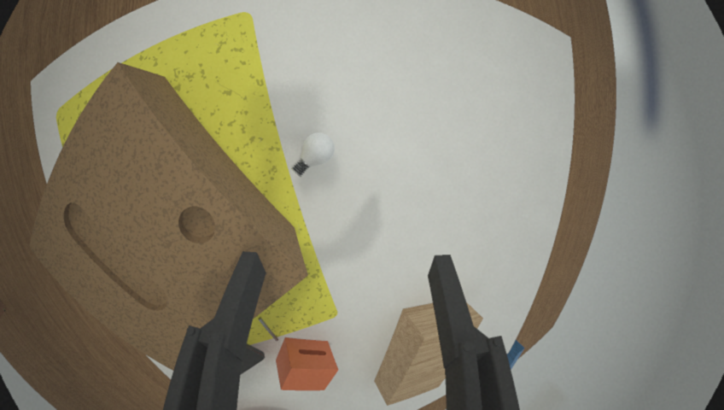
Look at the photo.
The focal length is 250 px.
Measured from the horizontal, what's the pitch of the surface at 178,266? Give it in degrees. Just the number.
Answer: 0
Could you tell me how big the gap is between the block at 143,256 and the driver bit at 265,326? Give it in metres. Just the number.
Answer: 0.06
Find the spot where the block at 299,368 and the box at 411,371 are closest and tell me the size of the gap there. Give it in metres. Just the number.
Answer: 0.11
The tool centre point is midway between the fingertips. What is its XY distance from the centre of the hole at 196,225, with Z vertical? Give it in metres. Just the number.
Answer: 0.09
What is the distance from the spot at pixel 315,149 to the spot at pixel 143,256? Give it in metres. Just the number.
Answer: 0.15
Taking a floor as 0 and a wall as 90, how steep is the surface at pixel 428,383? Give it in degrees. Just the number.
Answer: 0
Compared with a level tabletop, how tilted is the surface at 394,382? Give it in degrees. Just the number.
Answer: 90
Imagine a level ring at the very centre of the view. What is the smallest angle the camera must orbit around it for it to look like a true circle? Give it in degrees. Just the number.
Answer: 30
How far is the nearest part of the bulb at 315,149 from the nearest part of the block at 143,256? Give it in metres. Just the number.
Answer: 0.04
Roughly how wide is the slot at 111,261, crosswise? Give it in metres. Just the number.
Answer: 0.03
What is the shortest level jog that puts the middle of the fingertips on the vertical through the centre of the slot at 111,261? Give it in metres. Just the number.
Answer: 0.16
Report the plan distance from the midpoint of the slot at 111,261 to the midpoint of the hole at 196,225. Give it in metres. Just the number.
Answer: 0.08
